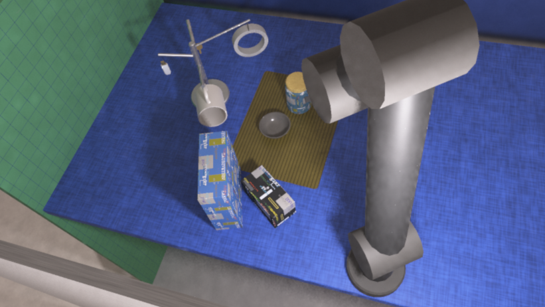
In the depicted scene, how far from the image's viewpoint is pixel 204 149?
958mm

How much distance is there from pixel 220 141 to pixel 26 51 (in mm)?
514

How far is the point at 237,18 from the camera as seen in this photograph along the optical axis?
1442 mm

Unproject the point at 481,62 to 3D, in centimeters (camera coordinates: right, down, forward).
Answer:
(61.7, -26.8, 124.6)

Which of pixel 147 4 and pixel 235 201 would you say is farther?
pixel 147 4

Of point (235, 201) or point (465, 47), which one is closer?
point (465, 47)

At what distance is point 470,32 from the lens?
42.0 cm

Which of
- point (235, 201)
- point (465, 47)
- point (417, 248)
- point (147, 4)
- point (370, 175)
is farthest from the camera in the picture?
point (147, 4)

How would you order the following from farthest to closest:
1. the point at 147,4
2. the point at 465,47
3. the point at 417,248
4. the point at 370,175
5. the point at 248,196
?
the point at 147,4 > the point at 248,196 > the point at 417,248 > the point at 370,175 > the point at 465,47

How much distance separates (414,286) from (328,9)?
88.7 centimetres

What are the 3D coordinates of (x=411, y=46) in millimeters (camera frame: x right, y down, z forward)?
(136, -104, 410)

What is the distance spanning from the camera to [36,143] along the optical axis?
1.074 metres

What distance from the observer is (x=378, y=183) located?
613 mm

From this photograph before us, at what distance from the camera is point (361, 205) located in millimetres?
1059

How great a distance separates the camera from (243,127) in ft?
3.978

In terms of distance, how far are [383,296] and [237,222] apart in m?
0.374

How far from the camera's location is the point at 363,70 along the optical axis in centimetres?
45.2

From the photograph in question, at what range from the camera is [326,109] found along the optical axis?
1.901ft

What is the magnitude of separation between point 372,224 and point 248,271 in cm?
127.0

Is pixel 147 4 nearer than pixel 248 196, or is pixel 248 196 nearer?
pixel 248 196

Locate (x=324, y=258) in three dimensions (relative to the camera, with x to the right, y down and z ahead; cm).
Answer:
(12.5, 25.0, 100.2)

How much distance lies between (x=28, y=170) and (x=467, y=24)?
105.7cm

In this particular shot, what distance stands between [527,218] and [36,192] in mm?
1237
